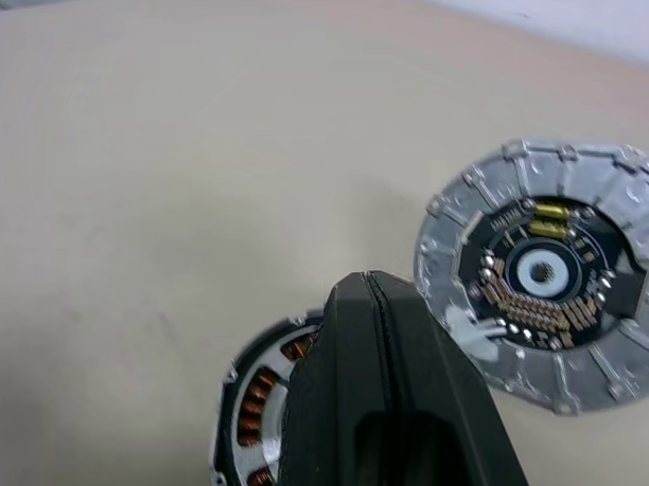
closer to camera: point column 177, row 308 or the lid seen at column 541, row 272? the lid seen at column 541, row 272
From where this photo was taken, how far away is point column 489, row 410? 2.5 inches
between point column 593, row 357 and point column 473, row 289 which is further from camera point column 473, row 289
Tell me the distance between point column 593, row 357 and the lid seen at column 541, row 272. 1.2 inches
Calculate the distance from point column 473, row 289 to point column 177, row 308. 5.2 inches
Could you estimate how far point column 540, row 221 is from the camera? 5.8 inches
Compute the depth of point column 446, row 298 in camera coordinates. 6.4 inches
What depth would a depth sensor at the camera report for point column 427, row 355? 2.6 inches
